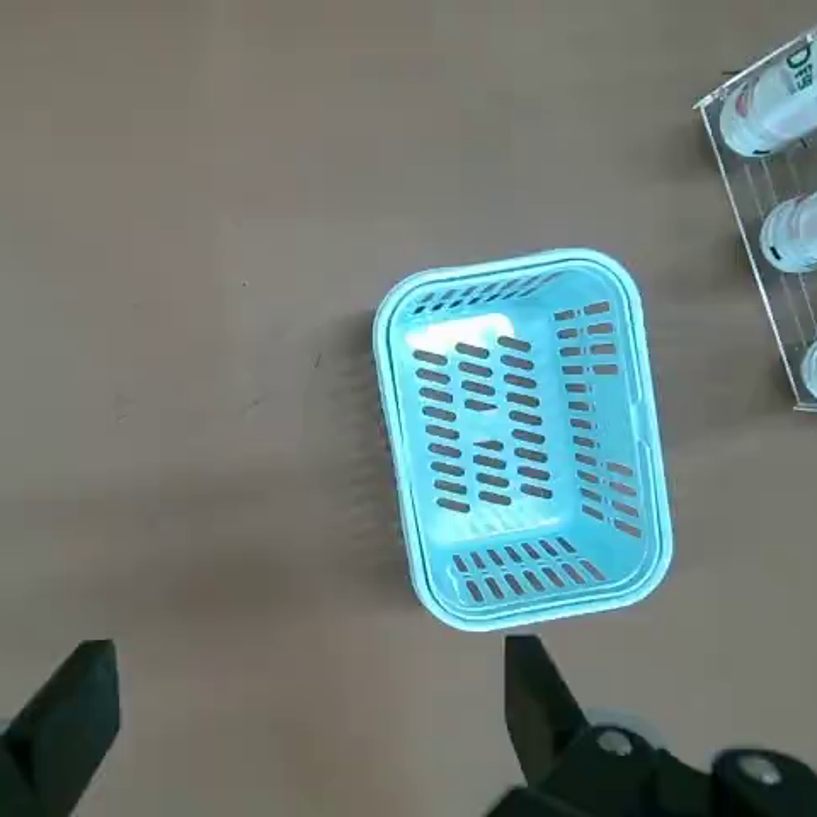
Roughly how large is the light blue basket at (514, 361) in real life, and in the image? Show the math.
True size ≈ 27.0 cm
Edges: (497, 263), (553, 616)
Apparent size = √((553 − 497)² + (616 − 263)²) = 357 px
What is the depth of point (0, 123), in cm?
61.4
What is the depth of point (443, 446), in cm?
63.6
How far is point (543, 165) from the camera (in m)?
0.629
